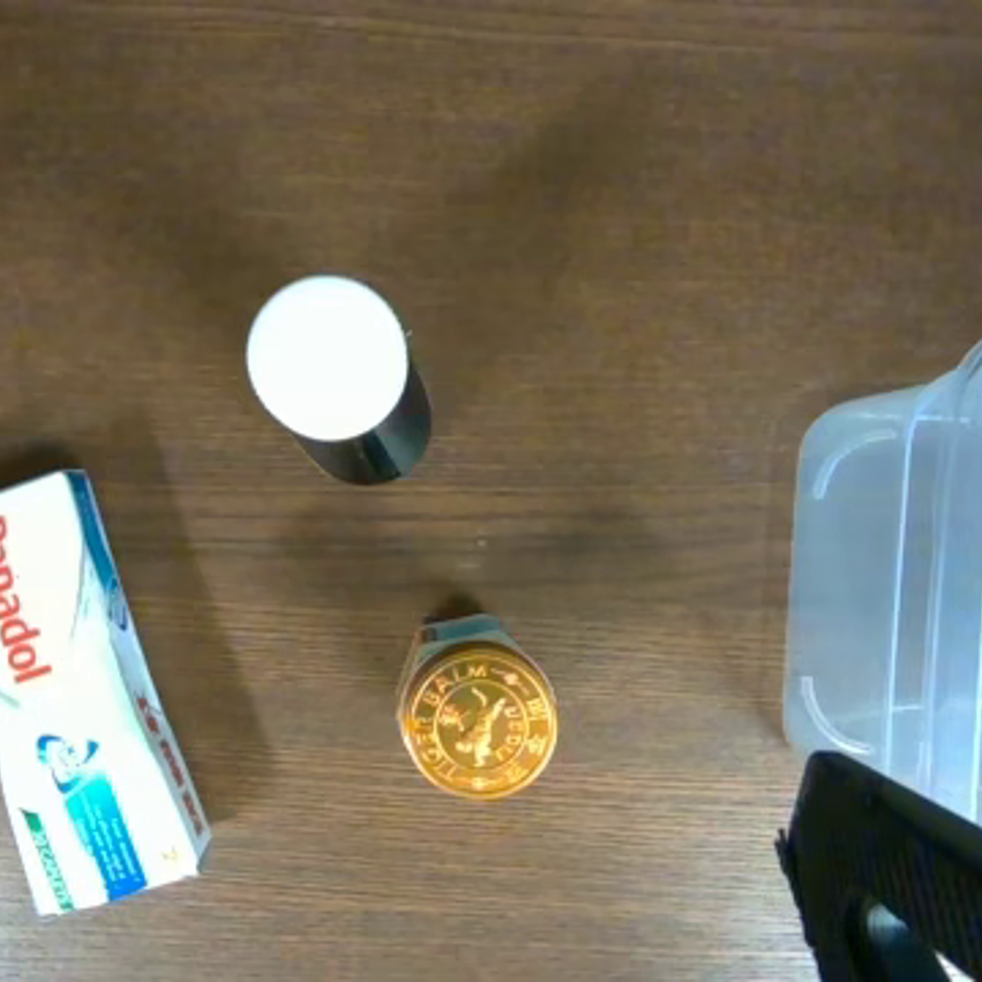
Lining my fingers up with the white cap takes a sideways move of 0.7 cm left.
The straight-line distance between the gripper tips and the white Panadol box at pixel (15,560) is 18.3 cm.
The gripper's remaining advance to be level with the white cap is 8.9 cm.
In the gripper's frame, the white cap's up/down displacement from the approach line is 2.2 cm up.
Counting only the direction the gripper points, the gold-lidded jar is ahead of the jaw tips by 10.8 cm.
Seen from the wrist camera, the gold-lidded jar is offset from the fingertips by 2.7 cm right.
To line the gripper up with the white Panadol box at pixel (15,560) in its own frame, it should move 9.9 cm left and 5.4 cm down.
